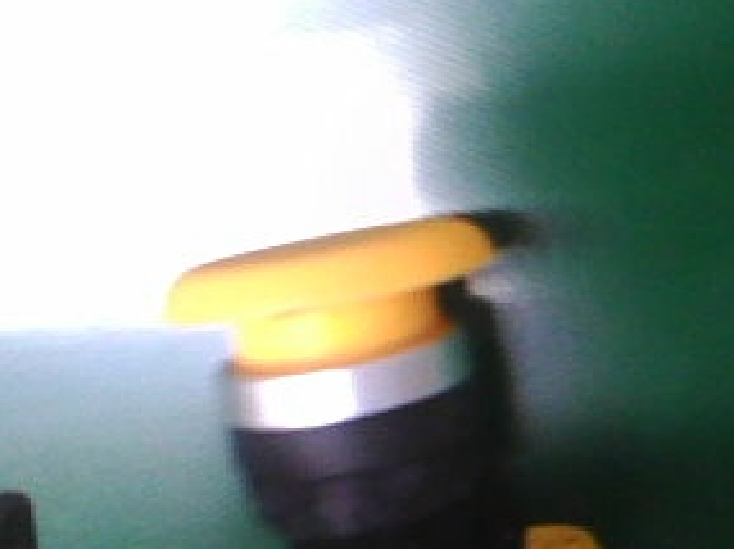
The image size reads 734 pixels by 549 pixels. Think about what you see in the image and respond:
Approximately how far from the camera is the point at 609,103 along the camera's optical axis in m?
0.16

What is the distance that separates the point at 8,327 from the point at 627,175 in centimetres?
8.3

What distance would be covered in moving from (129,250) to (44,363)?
1.9cm

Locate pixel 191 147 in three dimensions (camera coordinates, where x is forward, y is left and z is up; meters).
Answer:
(0.165, 0.023, 0.016)

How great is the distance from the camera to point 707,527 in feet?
0.52

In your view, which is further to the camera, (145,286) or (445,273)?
(145,286)

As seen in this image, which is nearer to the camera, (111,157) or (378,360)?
(378,360)

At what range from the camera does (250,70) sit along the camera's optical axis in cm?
16.3

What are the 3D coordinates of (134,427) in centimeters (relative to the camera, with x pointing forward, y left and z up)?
(17.0, 3.0, -2.0)

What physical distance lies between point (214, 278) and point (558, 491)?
0.170 ft

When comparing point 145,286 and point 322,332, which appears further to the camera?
point 145,286

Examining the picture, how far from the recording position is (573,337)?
0.16 meters

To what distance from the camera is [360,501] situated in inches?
5.71

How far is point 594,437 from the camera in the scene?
0.16m

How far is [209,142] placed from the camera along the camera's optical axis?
16.5 centimetres

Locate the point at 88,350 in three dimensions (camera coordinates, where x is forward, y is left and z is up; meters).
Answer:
(0.170, 0.036, -0.010)

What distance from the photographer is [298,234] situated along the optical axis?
164mm

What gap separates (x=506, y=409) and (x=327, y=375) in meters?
0.03

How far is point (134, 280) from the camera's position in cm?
16.8

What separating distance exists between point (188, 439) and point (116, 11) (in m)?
0.06

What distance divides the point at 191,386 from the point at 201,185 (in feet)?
0.09
